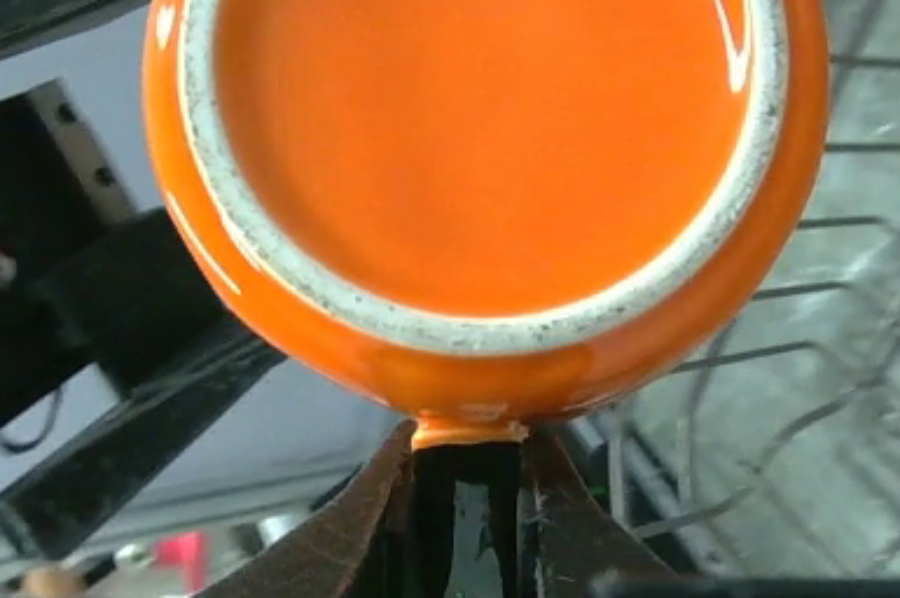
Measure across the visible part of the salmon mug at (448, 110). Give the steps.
True span ≈ 7.8 cm
Edge pixels: (146, 110), (824, 110)
Span in pixels = 824 - 146 = 678 px
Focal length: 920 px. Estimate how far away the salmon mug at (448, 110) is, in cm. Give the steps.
Depth = focal length × true span / span in pixels = 920 × 7.8 / 678 = 10.6 cm
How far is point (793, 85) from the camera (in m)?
0.105
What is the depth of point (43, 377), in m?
0.238
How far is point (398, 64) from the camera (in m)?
0.105
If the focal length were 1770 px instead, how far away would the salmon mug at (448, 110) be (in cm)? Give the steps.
Depth = focal length × true span / span in pixels = 1770 × 7.8 / 678 = 20.4 cm
